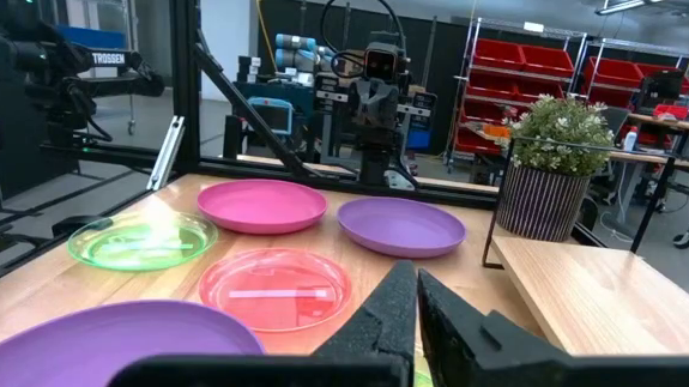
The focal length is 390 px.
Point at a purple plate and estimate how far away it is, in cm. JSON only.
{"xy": [400, 228], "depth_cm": 59.9}
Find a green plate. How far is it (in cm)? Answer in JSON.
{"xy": [132, 241], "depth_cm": 47.1}
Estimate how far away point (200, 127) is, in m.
0.738
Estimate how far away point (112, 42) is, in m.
3.585
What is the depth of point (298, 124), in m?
2.672
